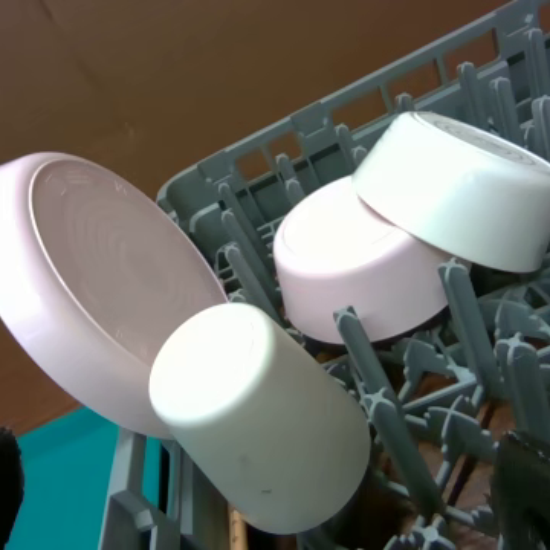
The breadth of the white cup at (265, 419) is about 6.0 cm.
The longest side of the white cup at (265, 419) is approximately 10.1 cm.
